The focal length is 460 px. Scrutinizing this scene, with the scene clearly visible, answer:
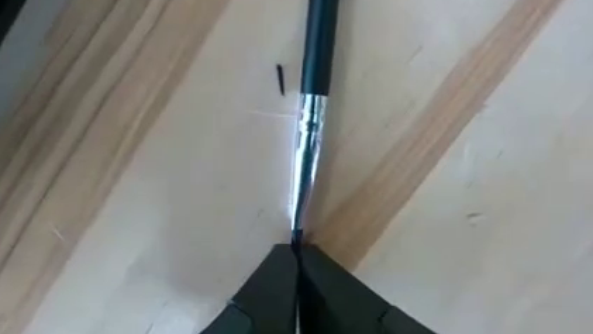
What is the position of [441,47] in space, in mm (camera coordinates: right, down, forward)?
(27, -23, 90)

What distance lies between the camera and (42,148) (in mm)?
86

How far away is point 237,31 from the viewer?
0.086 metres

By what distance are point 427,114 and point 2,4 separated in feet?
0.270

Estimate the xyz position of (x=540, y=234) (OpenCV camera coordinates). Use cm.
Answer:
(5.1, 1.4, 9.8)

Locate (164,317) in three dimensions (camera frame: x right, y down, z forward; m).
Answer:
(-0.028, 0.032, 0.094)

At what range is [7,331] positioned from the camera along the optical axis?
91 mm

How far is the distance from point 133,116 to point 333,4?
43mm

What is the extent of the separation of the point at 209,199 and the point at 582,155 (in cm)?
7.6

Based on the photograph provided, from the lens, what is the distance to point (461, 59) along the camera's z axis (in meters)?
0.091

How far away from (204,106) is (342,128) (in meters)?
0.027

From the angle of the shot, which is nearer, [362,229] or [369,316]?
[369,316]

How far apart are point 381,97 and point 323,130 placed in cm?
1.3

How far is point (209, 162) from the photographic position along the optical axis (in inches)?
3.52

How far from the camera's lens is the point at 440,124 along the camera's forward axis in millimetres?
92

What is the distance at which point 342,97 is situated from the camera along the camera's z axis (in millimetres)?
90

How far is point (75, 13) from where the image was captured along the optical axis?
0.082m

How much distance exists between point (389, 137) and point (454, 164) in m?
0.014

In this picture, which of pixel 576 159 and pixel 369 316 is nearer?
pixel 369 316

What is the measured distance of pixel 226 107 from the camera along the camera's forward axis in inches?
3.46

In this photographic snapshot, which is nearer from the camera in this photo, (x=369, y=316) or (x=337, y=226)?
(x=369, y=316)
